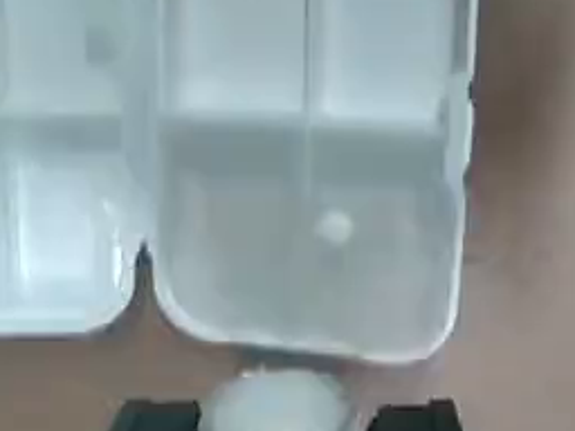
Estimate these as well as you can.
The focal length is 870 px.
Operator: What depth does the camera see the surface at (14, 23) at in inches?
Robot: 7.9
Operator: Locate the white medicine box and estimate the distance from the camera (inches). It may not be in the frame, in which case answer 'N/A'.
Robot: (149, 106), 8.1 inches
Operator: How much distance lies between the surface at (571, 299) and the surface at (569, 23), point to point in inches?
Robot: 2.8
